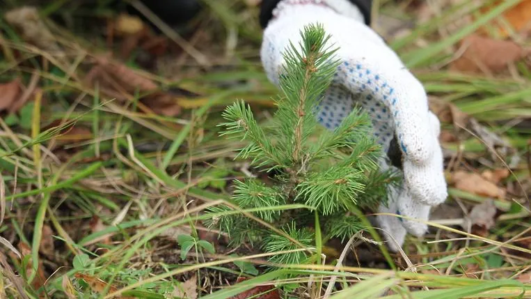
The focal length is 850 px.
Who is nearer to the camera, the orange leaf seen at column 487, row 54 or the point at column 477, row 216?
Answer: point at column 477, row 216
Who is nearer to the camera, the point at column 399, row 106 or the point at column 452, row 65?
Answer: point at column 399, row 106
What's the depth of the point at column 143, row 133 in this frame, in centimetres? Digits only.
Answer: 71.1
